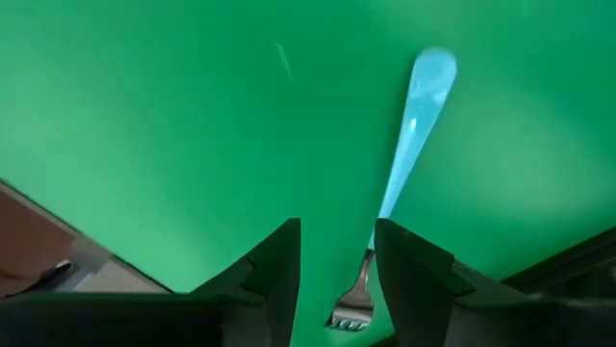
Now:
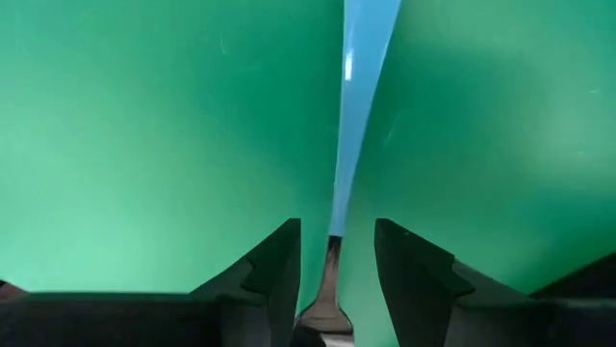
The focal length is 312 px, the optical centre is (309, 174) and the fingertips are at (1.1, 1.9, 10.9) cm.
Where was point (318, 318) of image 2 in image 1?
[352, 297]
